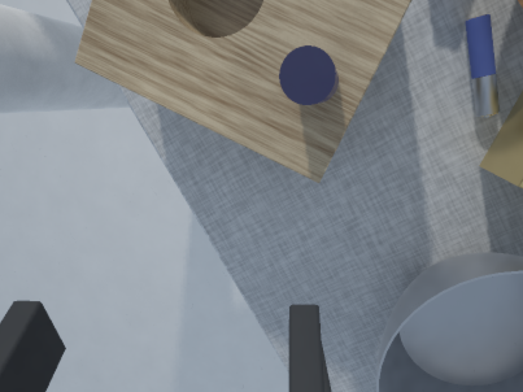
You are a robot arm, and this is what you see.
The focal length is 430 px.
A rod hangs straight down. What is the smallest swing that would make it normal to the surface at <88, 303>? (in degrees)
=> 0°
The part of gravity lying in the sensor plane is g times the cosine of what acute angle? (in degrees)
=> 73°
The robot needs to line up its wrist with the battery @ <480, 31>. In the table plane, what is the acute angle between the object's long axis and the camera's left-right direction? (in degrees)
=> 76°
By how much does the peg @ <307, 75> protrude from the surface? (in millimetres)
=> 39 mm
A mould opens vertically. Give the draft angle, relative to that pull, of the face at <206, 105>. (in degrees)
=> 90°
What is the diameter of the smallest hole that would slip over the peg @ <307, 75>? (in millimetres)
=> 15 mm
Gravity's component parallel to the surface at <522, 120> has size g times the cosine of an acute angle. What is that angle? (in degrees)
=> 0°
